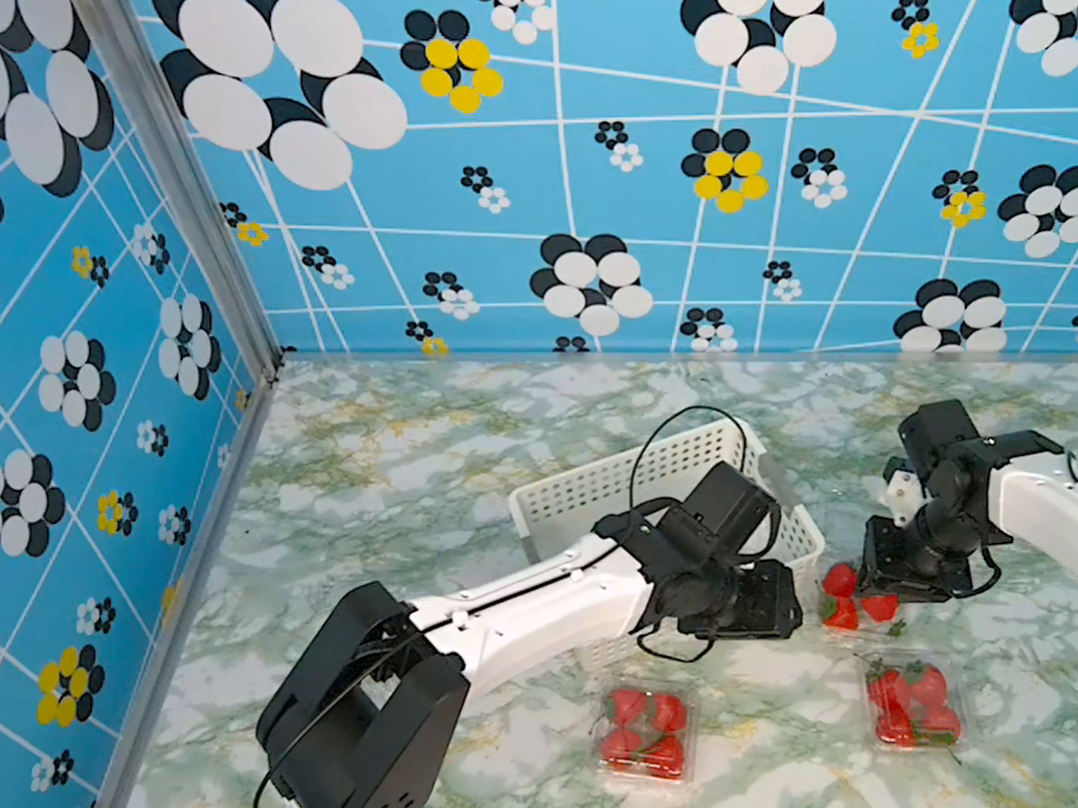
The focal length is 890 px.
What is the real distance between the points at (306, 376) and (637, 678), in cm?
63.0
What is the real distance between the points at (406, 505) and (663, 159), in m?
0.514
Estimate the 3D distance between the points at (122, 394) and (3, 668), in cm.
30.6
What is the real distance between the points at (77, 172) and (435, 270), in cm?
41.3
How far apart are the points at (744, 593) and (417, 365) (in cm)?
65.0
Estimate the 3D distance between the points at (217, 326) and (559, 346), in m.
0.450
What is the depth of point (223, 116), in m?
0.984
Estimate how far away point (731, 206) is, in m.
1.093
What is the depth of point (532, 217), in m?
1.099
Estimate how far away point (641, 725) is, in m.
0.895
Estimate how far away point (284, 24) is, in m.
0.908
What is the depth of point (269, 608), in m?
0.992
